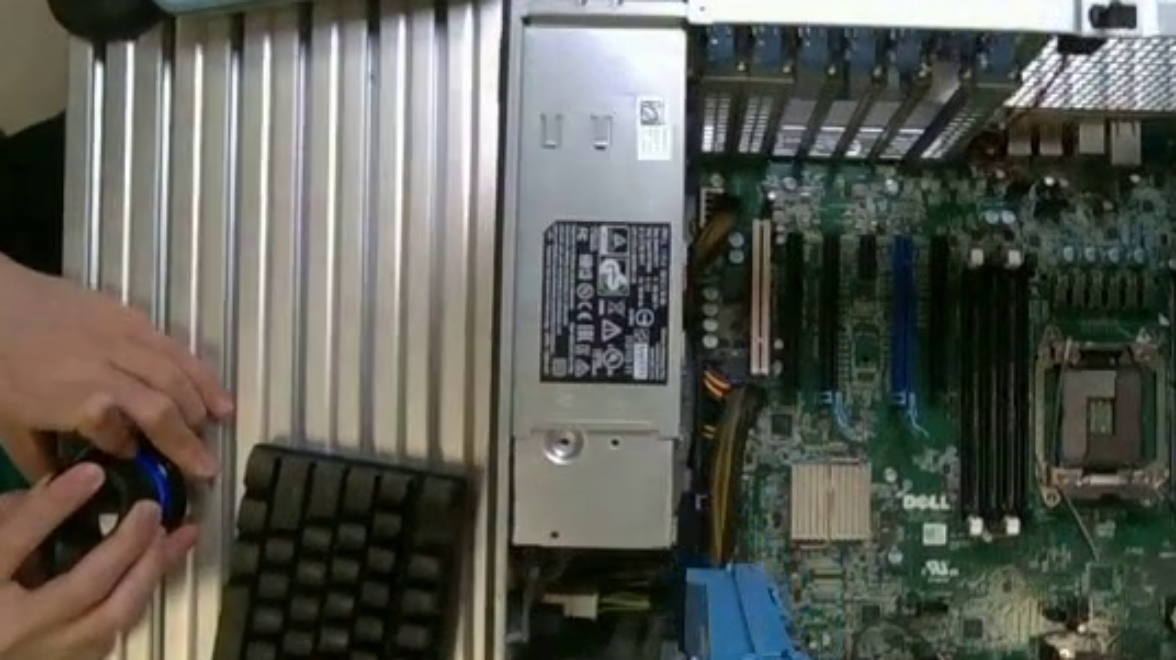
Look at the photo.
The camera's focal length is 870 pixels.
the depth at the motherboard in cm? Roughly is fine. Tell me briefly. I'd estimate 49 cm.
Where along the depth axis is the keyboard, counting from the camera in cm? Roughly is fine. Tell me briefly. I'd estimate 46 cm.
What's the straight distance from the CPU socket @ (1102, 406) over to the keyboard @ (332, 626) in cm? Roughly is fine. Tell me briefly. I get 45 cm.
